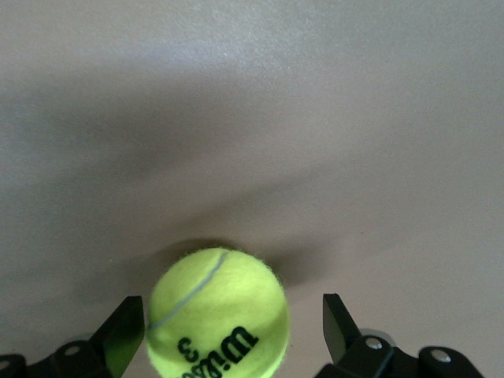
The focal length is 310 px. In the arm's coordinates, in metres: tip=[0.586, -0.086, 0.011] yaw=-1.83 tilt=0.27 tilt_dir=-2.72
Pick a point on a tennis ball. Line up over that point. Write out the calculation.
Tennis ball: at (219, 322)
Spot straight below the gripper: (231, 289)
Gap right in the picture ≈ -0.010 m
Gap up in the picture ≈ 0.023 m (measured in the arm's xy plane; from this camera angle, the point appears below the landing spot)
Picture right, in the arm's axes = (cos(yaw), sin(yaw)) = (cos(-1.83), sin(-1.83)) = (-0.256, -0.967)
Picture up, in the arm's axes = (-sin(yaw), cos(yaw)) = (0.967, -0.256)
Move = gap right × picture right + gap up × picture up = -0.010 × (-0.256, -0.967) + 0.023 × (0.967, -0.256) = (0.025, 0.004) m
New position = tip + move = (0.586, -0.086) + (0.025, 0.004) = (0.611, -0.082) m
Distance to move = √(0.025² + 0.004²) = 0.025 m
Lined up before moving (within 0.02 m)? 0.025 ≥ 0.02, so no
